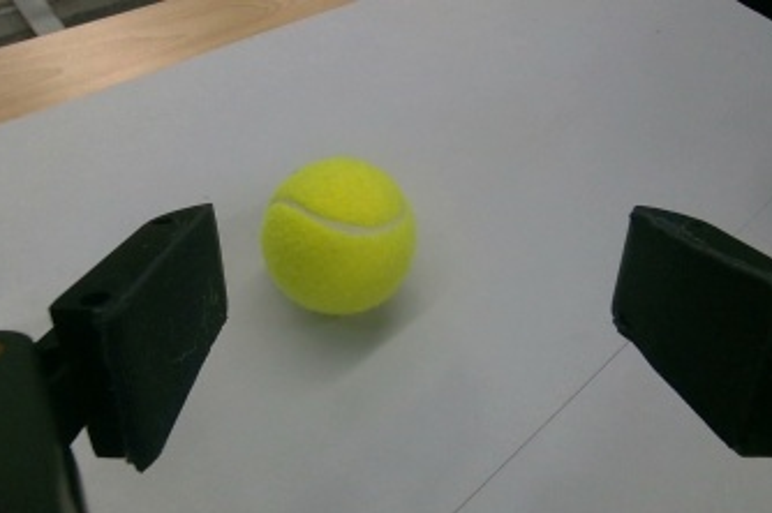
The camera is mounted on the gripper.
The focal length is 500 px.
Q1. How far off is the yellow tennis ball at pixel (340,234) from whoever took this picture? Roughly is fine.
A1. Looks like 19 cm.

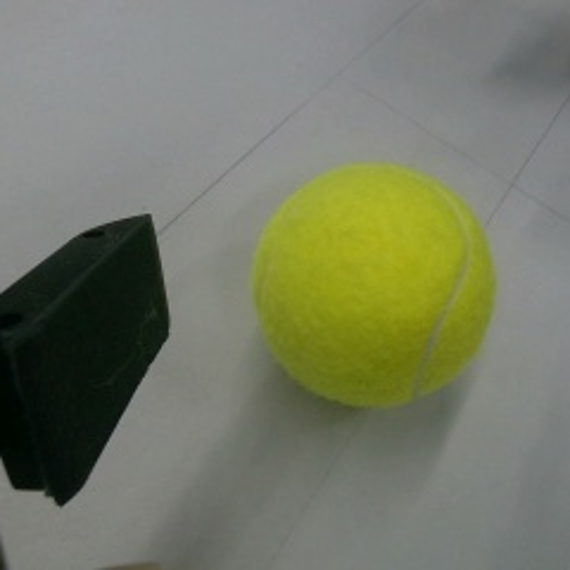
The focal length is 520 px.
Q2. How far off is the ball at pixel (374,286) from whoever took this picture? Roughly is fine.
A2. Looks like 12 cm.

